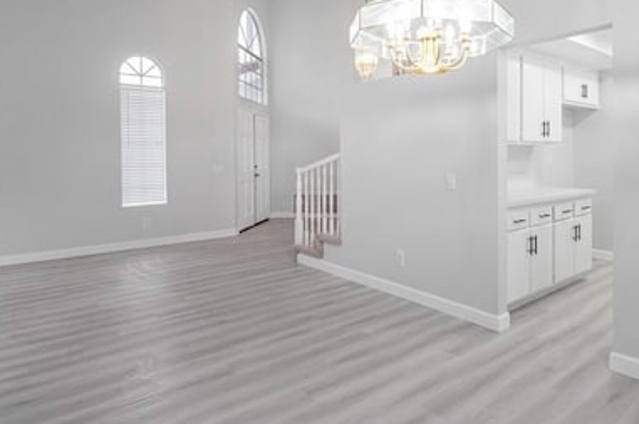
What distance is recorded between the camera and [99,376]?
3.17 m

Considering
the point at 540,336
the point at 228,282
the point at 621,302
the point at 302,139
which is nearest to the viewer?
the point at 621,302

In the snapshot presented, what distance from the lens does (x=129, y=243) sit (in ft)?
23.5

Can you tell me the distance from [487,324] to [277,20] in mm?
7860

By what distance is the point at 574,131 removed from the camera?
5507 millimetres

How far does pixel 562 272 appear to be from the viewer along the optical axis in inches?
168

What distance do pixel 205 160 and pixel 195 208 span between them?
0.77m

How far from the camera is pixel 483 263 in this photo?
3.66m

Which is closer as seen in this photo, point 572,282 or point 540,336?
point 540,336

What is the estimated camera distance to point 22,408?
285 centimetres

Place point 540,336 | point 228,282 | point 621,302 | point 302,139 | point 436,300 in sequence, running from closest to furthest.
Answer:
point 621,302
point 540,336
point 436,300
point 228,282
point 302,139

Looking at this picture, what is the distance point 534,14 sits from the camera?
3014mm

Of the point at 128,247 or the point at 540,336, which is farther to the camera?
the point at 128,247

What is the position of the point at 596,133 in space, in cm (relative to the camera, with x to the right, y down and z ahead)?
(332, -94, 530)

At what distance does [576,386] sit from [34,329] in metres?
3.84

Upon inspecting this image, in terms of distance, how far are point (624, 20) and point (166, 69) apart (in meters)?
6.22

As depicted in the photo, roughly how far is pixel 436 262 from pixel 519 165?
1738mm

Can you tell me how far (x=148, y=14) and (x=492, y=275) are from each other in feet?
19.6

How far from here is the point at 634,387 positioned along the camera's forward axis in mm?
2628

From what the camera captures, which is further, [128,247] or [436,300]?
[128,247]

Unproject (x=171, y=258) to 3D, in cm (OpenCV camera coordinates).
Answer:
(-183, 56, 648)

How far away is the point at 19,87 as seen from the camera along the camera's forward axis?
20.2 feet

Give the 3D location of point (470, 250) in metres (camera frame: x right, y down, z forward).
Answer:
(1.22, 0.30, 3.76)
